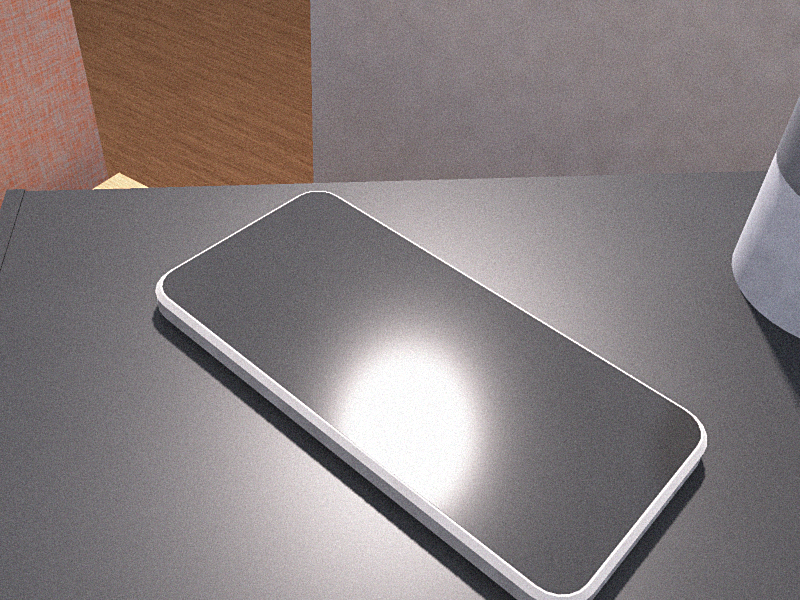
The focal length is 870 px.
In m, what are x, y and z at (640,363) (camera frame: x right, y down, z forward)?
(0.067, 0.018, 0.241)

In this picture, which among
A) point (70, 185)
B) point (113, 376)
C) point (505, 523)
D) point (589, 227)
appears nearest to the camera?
point (505, 523)

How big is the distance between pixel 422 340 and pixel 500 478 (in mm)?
46

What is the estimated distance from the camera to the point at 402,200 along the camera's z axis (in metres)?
0.288

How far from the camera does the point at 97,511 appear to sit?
198mm

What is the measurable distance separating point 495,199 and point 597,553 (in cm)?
13.6

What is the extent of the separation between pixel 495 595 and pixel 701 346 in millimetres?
101

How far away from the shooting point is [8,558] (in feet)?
0.620

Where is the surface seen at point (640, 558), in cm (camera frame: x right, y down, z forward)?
(5.5, 5.9, 19.7)

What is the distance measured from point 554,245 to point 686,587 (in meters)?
0.117

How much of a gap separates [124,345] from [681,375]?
152mm

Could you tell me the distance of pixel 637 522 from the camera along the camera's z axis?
0.195 metres

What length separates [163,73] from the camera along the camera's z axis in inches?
94.84

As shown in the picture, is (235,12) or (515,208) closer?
(515,208)

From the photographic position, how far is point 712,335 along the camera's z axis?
25.0 cm

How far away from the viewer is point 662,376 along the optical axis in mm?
238

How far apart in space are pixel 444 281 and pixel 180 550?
103 millimetres

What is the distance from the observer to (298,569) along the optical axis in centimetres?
19.1

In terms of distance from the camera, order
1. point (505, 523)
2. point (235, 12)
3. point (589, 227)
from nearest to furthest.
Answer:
point (505, 523) < point (589, 227) < point (235, 12)

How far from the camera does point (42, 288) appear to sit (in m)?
0.249

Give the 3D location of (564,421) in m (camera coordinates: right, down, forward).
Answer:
(0.041, 0.030, 0.214)

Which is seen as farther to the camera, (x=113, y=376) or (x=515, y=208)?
(x=515, y=208)
